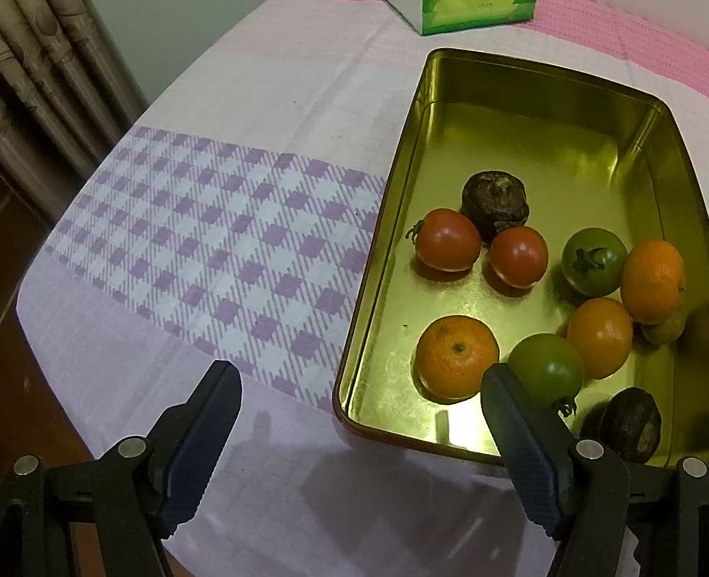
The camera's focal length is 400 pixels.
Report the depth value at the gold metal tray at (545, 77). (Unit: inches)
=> In camera coordinates, the gold metal tray at (545, 77) has a depth of 8.5in.
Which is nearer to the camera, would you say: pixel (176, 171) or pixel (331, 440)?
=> Of pixel (176, 171) and pixel (331, 440), the one in front from the camera's view is pixel (331, 440).
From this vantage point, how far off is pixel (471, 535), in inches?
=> Pixel (471, 535) has a depth from the camera of 5.9in.
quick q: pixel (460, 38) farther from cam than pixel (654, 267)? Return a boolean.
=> true
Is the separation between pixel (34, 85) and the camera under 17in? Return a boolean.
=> false
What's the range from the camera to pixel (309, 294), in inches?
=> The depth at pixel (309, 294) is 8.3in.
